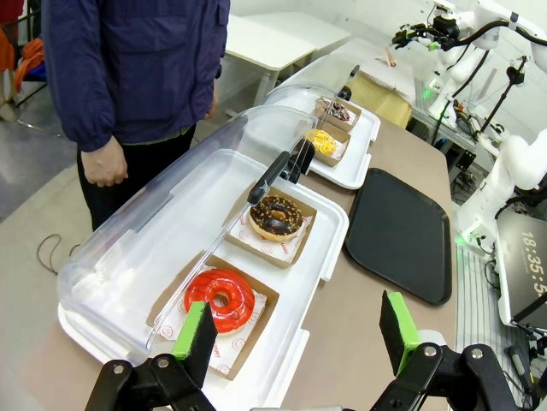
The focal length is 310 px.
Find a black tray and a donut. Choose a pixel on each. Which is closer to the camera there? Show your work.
Black tray: pixel (397, 239), depth ≈ 62.8 cm
Donut: pixel (215, 282), depth ≈ 39.9 cm
Depths: 39.9 < 62.8
Closer to the camera: donut
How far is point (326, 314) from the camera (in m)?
0.462
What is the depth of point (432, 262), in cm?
61.5
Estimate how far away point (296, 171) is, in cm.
58.5
